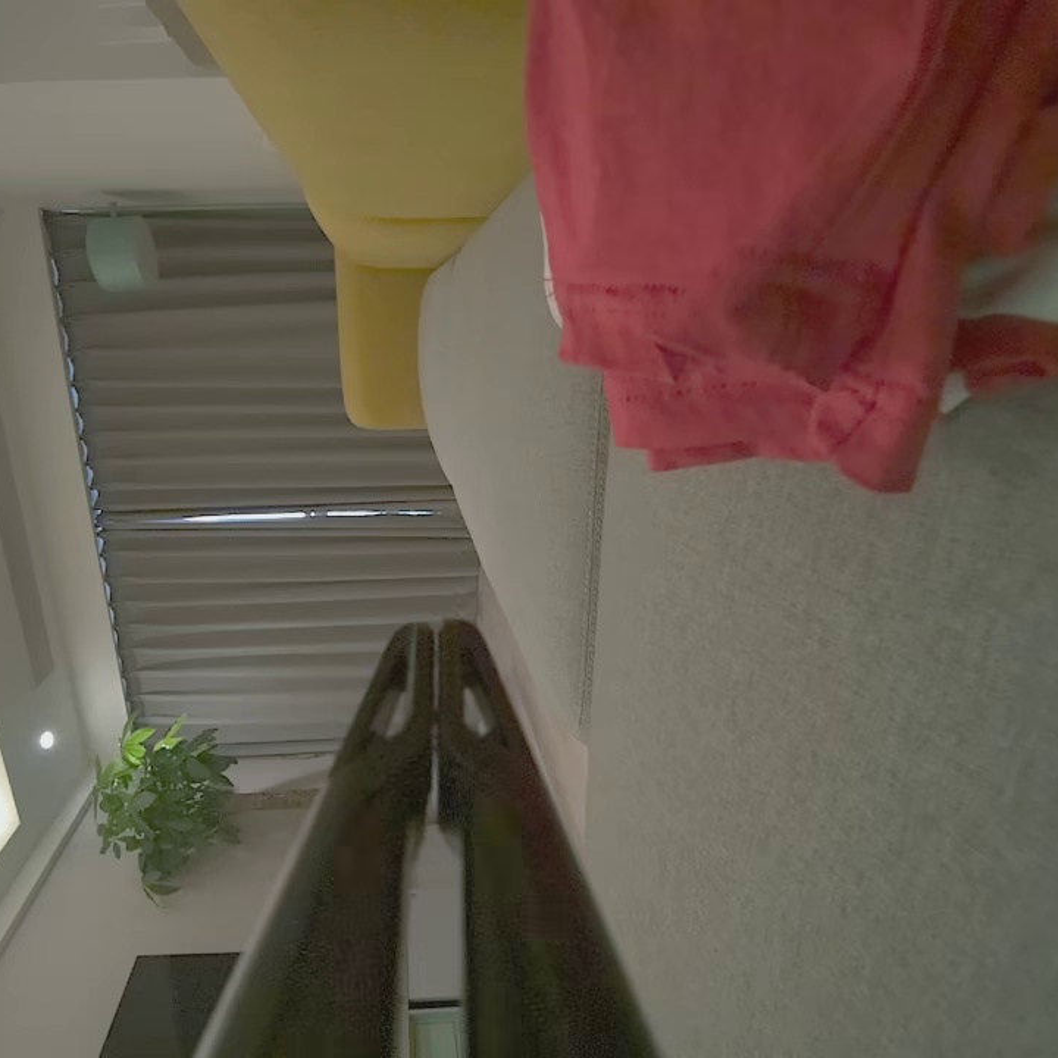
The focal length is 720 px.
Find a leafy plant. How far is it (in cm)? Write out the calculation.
Location: (163, 788)
Edges: (102, 847), (218, 754)
Size in the image = sqrt((218 - 102)**2 + (847 - 754)**2) = 149 px
Actual size ~ 68.2 cm
Distance from the camera = focal length * actual size / size in the image = 720 * 68.2 / 149 = 329.6 cm
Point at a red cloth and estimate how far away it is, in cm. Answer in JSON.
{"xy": [797, 149], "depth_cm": 11.9}
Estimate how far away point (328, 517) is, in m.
3.797
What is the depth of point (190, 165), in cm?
240.9
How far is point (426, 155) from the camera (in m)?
0.845
